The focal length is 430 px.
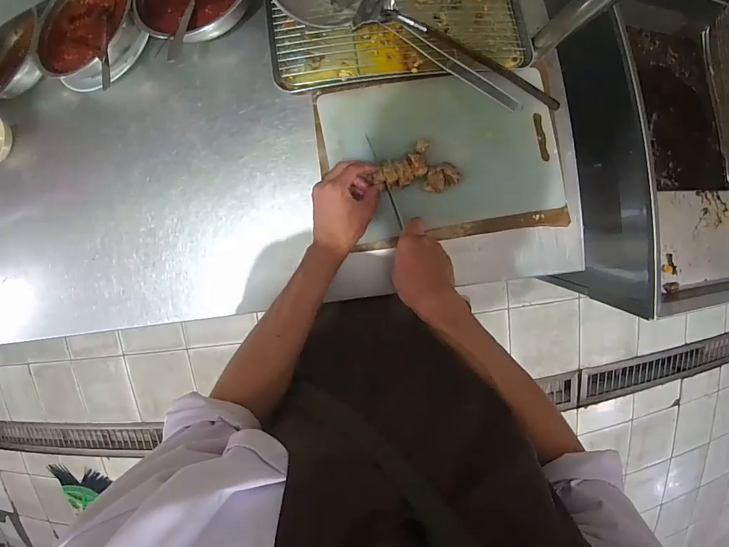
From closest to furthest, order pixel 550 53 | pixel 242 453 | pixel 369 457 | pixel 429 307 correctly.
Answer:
pixel 242 453, pixel 369 457, pixel 429 307, pixel 550 53

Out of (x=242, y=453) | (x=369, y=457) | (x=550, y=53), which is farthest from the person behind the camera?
(x=550, y=53)

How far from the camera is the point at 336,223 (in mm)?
549

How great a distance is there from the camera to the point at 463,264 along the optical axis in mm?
642

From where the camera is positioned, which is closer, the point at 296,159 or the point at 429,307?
the point at 429,307

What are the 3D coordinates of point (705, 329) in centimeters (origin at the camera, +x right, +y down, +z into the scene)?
(160.7, 24.1, 154.2)

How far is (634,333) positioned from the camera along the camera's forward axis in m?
1.531

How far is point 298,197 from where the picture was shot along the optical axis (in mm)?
621

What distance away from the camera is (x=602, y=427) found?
1.593 meters

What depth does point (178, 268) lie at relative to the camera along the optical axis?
2.092ft

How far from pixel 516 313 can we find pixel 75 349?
184.9 centimetres

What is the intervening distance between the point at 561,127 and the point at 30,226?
95.0 centimetres

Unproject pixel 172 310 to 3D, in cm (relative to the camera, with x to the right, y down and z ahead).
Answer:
(-31.1, 5.7, 64.4)

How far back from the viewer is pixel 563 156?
62.0 centimetres

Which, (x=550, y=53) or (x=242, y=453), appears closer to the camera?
(x=242, y=453)

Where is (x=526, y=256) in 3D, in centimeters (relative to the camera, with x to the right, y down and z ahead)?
(25.5, -2.9, 64.3)

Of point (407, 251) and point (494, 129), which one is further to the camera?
point (494, 129)

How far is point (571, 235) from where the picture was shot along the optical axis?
2.092ft

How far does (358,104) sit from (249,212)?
226mm

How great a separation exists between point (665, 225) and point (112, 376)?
1.934 m

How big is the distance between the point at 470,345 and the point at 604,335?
1371 millimetres

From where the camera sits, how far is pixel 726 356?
1564 millimetres

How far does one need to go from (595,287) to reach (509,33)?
52.1cm
